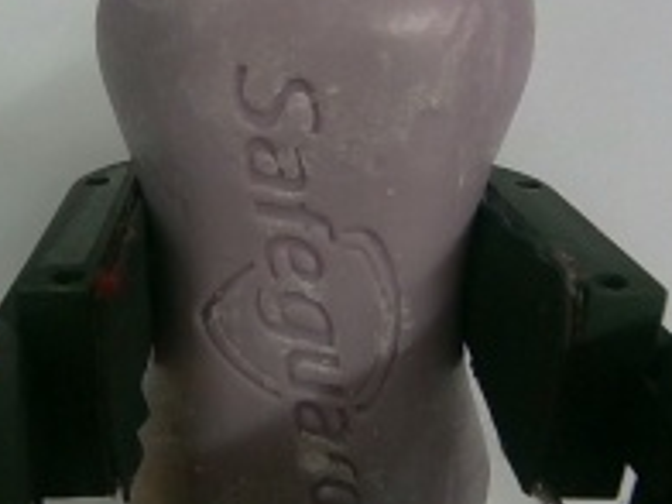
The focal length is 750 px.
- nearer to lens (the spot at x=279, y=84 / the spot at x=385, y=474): the spot at x=279, y=84
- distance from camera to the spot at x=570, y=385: 8 cm
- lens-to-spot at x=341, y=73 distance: 7 cm
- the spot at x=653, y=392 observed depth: 7 cm
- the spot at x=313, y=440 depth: 9 cm
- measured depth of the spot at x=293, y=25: 7 cm
